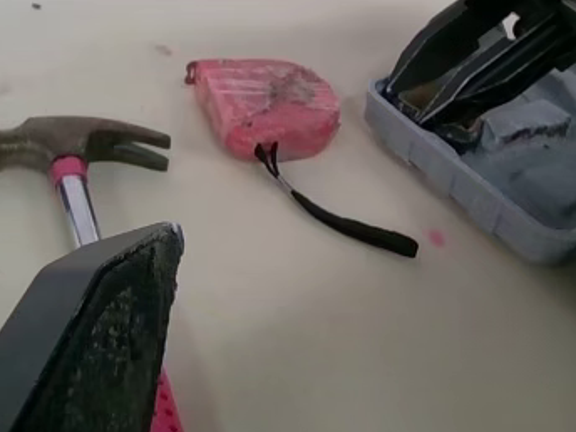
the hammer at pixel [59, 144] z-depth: 9 in
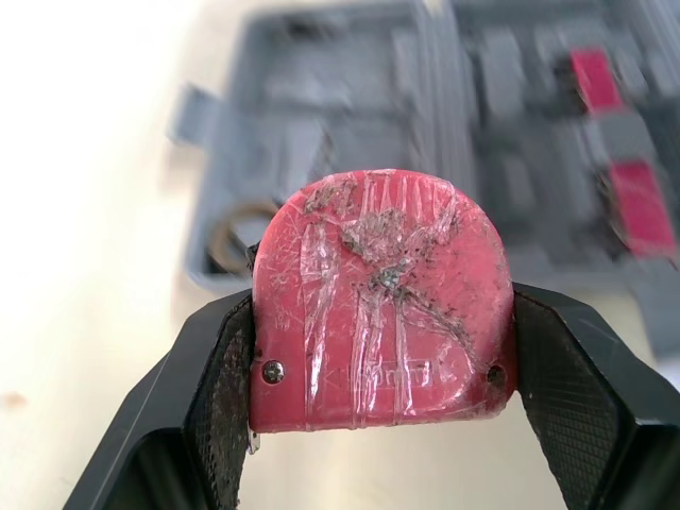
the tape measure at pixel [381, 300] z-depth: 3 in
